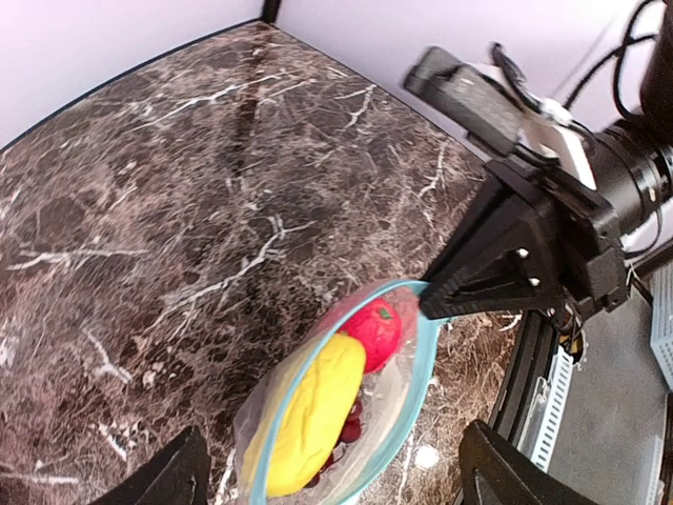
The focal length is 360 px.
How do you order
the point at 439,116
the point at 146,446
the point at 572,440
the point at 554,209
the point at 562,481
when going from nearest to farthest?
the point at 554,209
the point at 146,446
the point at 562,481
the point at 572,440
the point at 439,116

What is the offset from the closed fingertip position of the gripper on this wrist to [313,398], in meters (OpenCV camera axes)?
(-0.011, 0.032, 0.112)

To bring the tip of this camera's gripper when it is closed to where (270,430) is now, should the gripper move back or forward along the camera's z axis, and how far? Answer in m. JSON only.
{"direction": "forward", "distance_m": 0.064}

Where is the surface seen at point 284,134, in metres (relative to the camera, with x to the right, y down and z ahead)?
(-0.061, -0.170, 0.491)

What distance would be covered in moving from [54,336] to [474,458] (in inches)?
14.15

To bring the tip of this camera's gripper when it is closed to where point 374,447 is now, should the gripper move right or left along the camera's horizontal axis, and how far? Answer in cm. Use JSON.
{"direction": "right", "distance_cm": 2.7}

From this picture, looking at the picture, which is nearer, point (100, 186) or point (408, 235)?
point (100, 186)

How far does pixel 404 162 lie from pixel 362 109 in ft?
0.41

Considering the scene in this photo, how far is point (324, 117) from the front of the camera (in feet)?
1.76

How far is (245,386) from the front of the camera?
316 mm

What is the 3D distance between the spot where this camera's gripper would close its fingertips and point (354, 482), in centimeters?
11.6

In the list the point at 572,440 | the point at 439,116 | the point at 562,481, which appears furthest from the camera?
the point at 439,116

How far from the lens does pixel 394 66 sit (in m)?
0.65

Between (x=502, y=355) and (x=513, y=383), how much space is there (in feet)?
0.14

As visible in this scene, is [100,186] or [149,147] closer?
[100,186]

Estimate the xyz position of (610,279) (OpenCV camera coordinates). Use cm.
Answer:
(12.9, 1.1, 12.9)

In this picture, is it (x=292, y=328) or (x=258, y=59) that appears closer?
(x=292, y=328)

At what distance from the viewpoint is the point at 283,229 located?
1.352ft

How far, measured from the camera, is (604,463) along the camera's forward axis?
377 millimetres

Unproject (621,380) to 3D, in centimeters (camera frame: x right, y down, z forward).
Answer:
(53.0, 22.7, 47.0)

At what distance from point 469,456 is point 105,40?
0.63 m

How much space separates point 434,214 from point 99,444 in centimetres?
49.5

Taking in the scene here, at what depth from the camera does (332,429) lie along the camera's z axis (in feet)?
0.66

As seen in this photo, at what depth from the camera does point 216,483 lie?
262mm

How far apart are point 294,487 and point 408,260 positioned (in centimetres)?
31.9

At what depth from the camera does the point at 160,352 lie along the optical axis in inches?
11.97

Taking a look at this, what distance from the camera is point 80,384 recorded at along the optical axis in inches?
10.34
